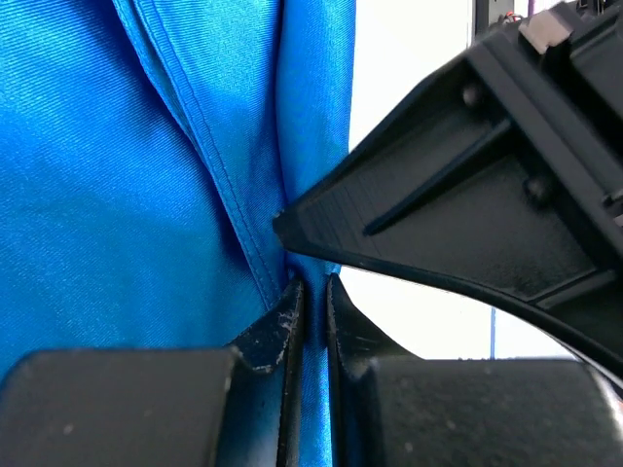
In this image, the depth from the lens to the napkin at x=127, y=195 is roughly 11.7 cm.
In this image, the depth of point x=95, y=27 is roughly 10.6 cm.
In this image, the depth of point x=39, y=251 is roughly 10.1 cm.
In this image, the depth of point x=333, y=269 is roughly 14.5 cm.
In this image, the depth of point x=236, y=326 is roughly 14.3 cm.
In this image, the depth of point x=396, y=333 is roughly 21.6 cm.
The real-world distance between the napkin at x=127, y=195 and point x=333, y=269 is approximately 7.5 cm.
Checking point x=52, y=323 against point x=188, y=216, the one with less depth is point x=52, y=323.
